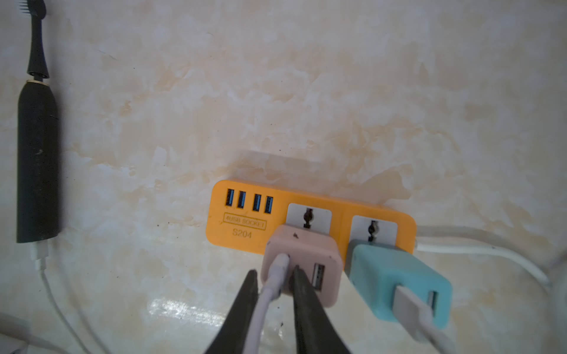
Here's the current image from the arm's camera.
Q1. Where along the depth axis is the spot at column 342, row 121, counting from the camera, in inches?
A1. 7.2

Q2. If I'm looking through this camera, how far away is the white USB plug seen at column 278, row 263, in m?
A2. 0.096

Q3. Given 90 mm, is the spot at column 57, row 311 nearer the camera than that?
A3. Nope

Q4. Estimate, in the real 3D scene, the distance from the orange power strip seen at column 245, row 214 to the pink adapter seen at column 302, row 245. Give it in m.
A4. 0.057

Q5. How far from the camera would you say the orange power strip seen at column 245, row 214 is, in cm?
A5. 14.8

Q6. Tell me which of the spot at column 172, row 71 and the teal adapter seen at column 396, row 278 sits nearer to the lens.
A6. teal adapter seen at column 396, row 278

